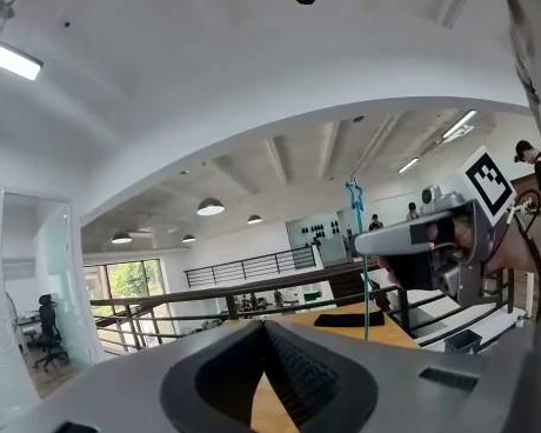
- What's the straight distance from the surface at [383, 202] over to the surface at [334, 181]? No need to be exact.
- Somewhere around 2.1 metres.
- What's the straight distance from the surface at [225, 85] over to the surface at [302, 204]? No need to be exact.
- Somewhere around 5.7 metres.
- What's the straight distance from the surface at [162, 311] over to the surface at [204, 117]? No need to be exact.
- Somewhere around 7.2 metres.
- Who is nearer to the camera, the surface at [200, 252] or the surface at [204, 117]?
- The surface at [204, 117].
- how about the surface at [162, 311], is it farther than 2.6 metres from the camera
Reply YES or NO.
- YES
- Which of these is closer to the viewer: the surface at [302, 204] or the surface at [225, 85]?
- The surface at [225, 85], by the look of it.
- Checking: how far is the surface at [383, 202] from my camera right now? No need to be exact.
- 6.4 metres.
- For this image, determine the depth of the surface at [334, 181]. No need to be exact.
- I'd estimate 6.7 metres.
